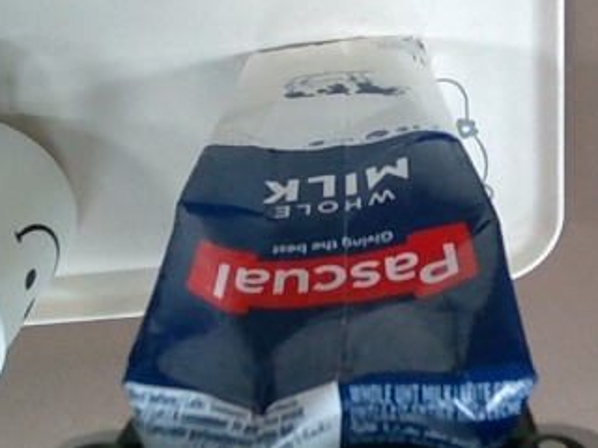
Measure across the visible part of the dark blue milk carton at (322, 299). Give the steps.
Actual size: about 6.5 cm
Opposite edges: (151, 301), (512, 297)
Apparent size = sqrt((512 - 151)^2 + (301 - 297)^2) = 361 px
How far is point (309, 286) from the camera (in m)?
0.137
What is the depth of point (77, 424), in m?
0.379
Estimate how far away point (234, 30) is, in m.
0.295
